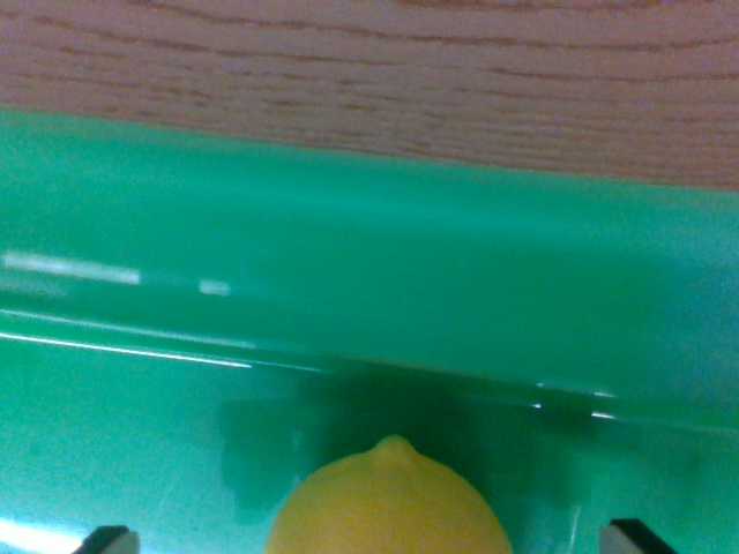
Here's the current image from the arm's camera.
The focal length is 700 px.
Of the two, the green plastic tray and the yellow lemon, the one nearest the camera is the yellow lemon.
